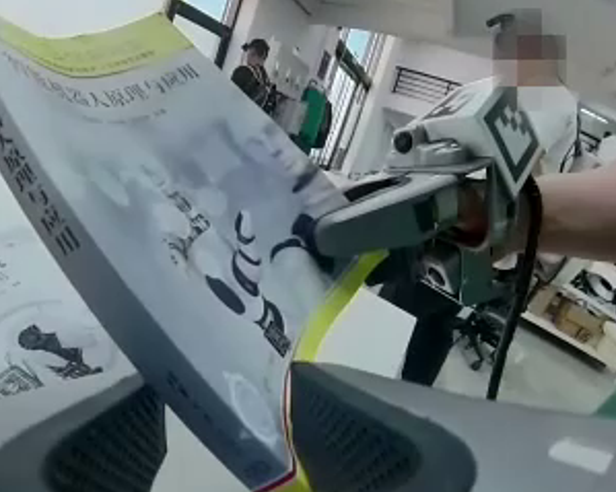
Prompt: i need the depth for point 318,229
(in inches) Tell me briefly.
Response: The depth is 7.3 inches.

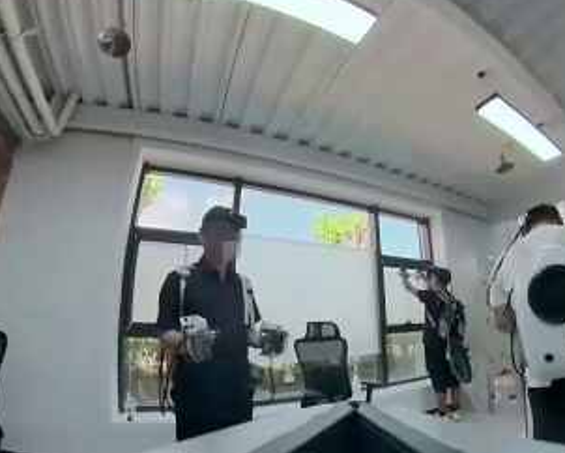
Prompt: i need the depth for point 410,160
(in inches) Tell me briefly.
Response: The depth is 114.2 inches.

